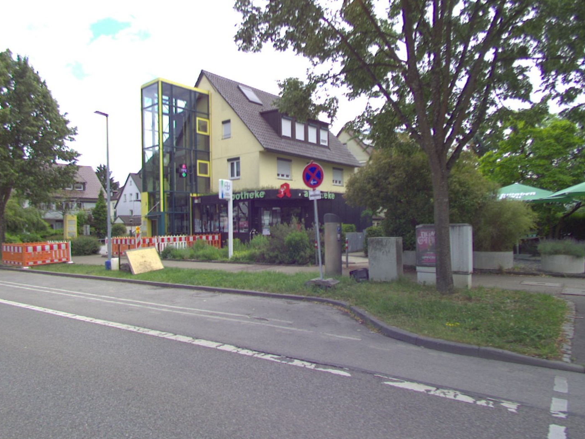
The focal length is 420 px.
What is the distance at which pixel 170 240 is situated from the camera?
2260 centimetres

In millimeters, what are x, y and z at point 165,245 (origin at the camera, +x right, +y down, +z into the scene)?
(-6344, 1272, 20161)

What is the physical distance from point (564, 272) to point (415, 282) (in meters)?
4.57

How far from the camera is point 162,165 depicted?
81.3ft

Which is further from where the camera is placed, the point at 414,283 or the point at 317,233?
the point at 317,233

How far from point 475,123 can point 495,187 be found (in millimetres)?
4826

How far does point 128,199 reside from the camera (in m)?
68.1

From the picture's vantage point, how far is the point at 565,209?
2153 centimetres

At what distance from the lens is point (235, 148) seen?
26.5 metres

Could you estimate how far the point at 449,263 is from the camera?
978cm

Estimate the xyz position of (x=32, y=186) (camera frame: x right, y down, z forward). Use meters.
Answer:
(-13.54, -1.67, 20.36)

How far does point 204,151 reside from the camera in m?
27.4

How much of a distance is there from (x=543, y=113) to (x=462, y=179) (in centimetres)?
270

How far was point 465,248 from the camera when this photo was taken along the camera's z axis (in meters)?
9.63

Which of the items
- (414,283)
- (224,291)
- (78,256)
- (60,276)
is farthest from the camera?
(78,256)

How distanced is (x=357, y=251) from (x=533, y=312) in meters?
17.1

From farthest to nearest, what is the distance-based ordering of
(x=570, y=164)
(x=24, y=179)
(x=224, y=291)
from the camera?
(x=570, y=164)
(x=24, y=179)
(x=224, y=291)

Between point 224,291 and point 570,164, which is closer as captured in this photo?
point 224,291

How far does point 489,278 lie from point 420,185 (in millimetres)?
3190

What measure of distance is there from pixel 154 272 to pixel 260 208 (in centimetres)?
1051

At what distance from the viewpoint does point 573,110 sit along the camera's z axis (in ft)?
30.2

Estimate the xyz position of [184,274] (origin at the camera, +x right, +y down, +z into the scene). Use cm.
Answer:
(-345, 171, 1297)

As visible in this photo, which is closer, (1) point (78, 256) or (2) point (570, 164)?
(2) point (570, 164)
